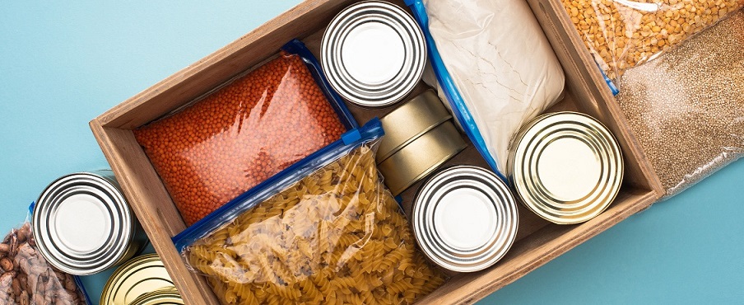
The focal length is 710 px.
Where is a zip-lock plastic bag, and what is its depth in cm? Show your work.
Position in the image: (244, 132)
Opposite edges: (160, 178), (327, 86)
Size in the image = √((327 − 160)² + (178 − 86)²) = 191 px
Physical size ≈ 13.7 cm
Depth = focal length × physical size / size in the image = 710 × 13.7 / 191 = 50.9 cm
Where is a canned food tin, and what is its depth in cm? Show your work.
Position in the image: (566, 166)
Opposite edges: (515, 139), (616, 194)
Size in the image = √((616 − 515)² + (194 − 139)²) = 115 px
Physical size ≈ 8.1 cm
Depth = focal length × physical size / size in the image = 710 × 8.1 / 115 = 50.0 cm
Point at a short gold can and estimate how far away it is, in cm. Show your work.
Position in the image: (421, 157)
Opposite edges: (384, 181), (458, 132)
Size in the image = √((458 − 384)² + (181 − 132)²) = 89 px
Physical size ≈ 6.4 cm
Depth = focal length × physical size / size in the image = 710 × 6.4 / 89 = 51.1 cm
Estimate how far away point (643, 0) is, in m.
0.54
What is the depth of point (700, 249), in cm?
59.5
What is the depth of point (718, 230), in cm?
59.4
